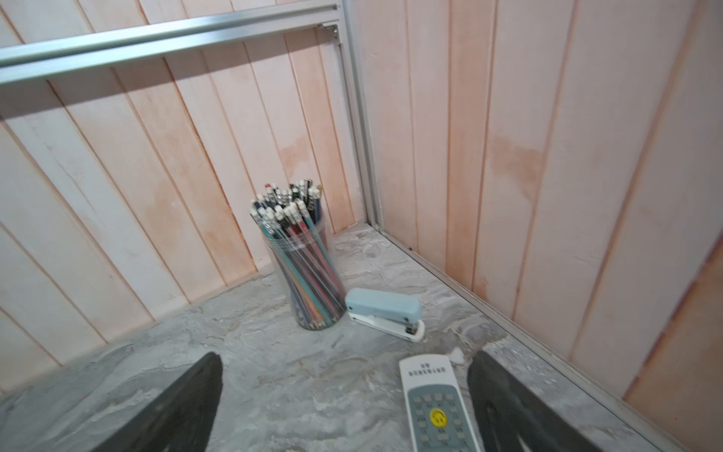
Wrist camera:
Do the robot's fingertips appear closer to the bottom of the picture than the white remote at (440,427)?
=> no
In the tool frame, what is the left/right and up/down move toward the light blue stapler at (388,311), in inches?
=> right 2.2; down 5.7
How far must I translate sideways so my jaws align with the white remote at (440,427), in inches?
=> right 3.5
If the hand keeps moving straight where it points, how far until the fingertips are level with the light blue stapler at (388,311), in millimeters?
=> 169
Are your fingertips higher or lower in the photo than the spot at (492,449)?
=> higher
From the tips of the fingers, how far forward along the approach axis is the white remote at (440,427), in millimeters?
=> 63
